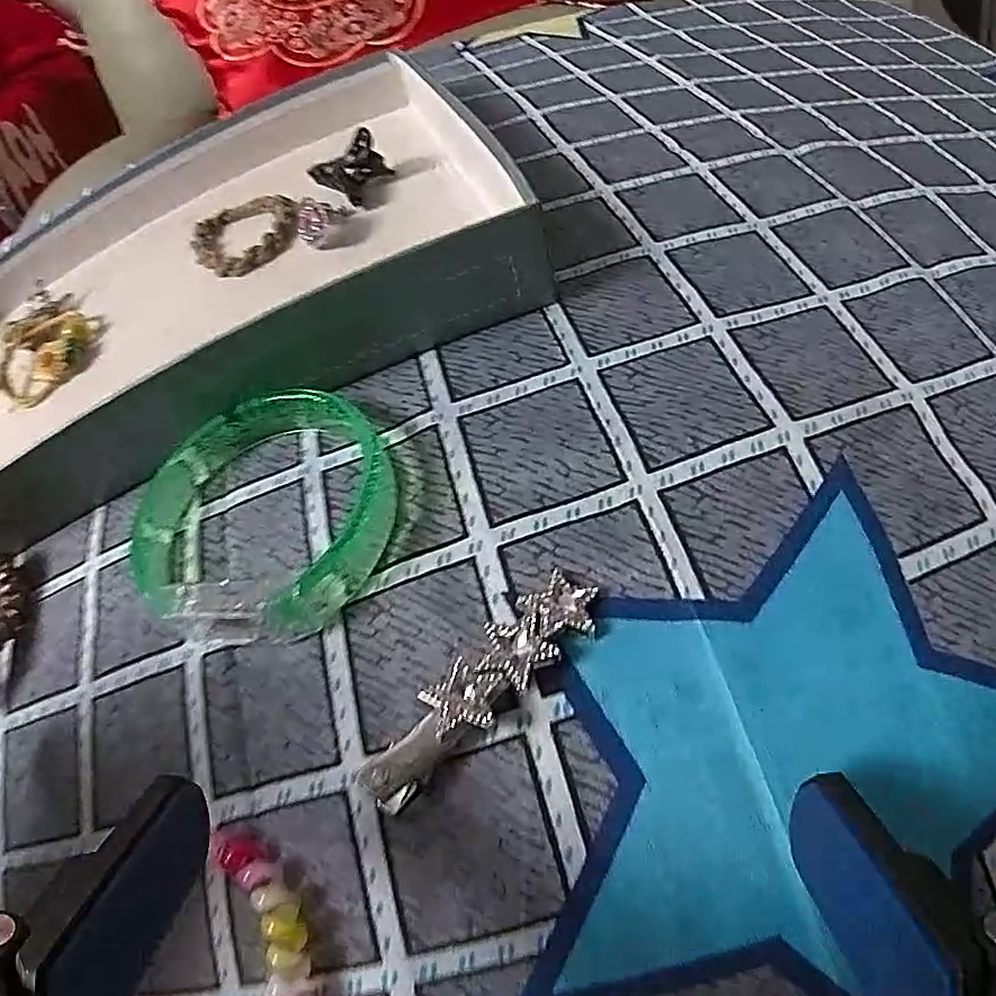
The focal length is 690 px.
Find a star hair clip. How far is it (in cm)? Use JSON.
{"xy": [500, 667], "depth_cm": 14.1}
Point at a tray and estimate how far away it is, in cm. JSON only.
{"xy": [443, 256], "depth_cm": 16.8}
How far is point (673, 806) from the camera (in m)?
0.123
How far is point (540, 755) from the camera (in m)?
0.133
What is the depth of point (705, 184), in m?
0.212
